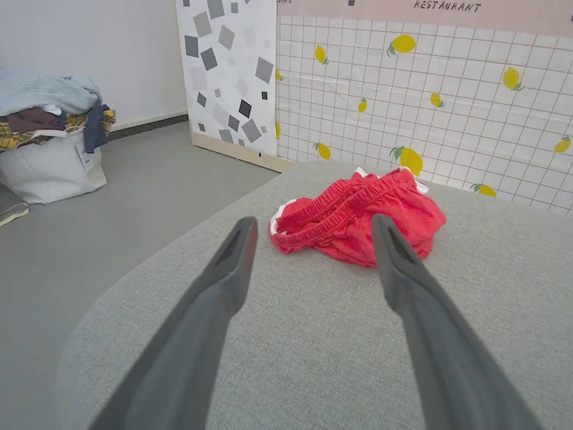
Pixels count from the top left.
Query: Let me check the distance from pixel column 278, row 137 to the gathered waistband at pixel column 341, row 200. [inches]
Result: approximately 39.0 in
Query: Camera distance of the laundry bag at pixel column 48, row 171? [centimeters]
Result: approximately 106.9 cm
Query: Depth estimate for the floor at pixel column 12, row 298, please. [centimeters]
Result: approximately 77.6 cm
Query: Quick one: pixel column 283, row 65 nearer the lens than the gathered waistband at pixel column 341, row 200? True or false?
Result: false
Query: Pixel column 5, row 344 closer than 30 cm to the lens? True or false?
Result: false
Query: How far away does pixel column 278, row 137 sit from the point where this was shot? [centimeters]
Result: approximately 124.6 cm
